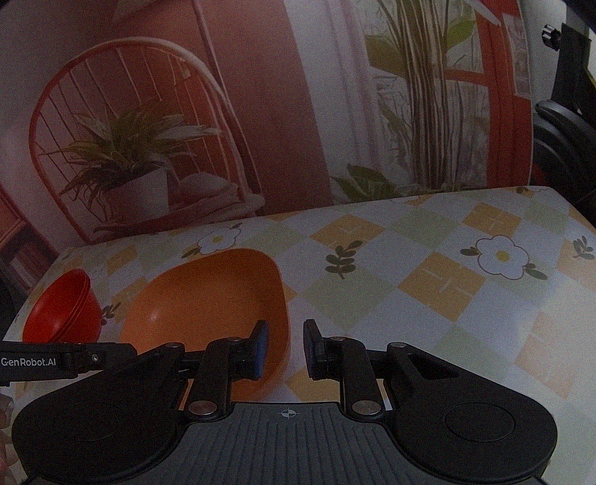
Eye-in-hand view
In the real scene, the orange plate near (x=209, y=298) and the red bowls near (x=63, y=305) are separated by 8 inches, point to point.
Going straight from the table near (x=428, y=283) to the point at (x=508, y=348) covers 3 inches.
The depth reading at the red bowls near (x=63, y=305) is 11 inches.
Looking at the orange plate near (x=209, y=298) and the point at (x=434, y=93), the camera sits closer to the orange plate near (x=209, y=298).
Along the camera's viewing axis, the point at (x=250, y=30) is 11 inches out.
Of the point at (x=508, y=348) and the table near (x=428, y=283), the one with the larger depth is the table near (x=428, y=283).
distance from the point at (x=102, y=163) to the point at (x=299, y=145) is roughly 13 inches
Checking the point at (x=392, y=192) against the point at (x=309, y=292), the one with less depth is the point at (x=309, y=292).
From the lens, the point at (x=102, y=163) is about 15 inches away.
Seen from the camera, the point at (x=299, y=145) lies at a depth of 16 inches.
